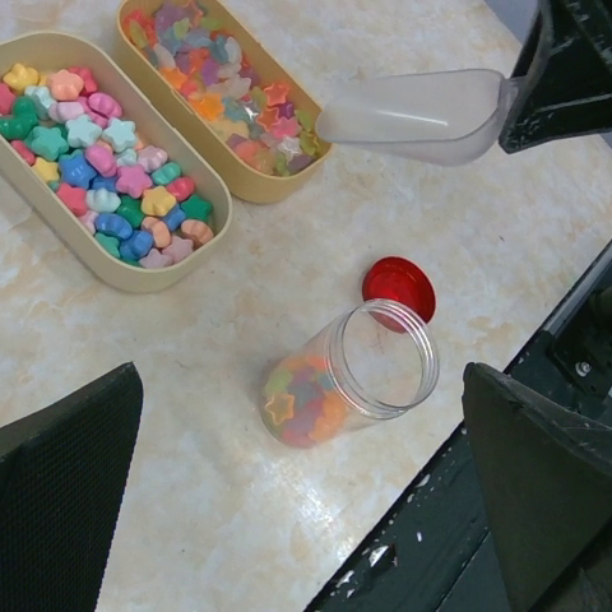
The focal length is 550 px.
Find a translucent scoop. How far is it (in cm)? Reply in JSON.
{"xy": [430, 115], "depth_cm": 31.8}
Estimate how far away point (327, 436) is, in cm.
34.2
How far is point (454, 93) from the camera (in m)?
0.32
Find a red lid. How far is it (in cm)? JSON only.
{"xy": [395, 281], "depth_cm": 46.2}
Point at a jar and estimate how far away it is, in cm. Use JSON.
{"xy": [358, 375], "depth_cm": 29.1}
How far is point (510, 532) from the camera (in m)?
0.12
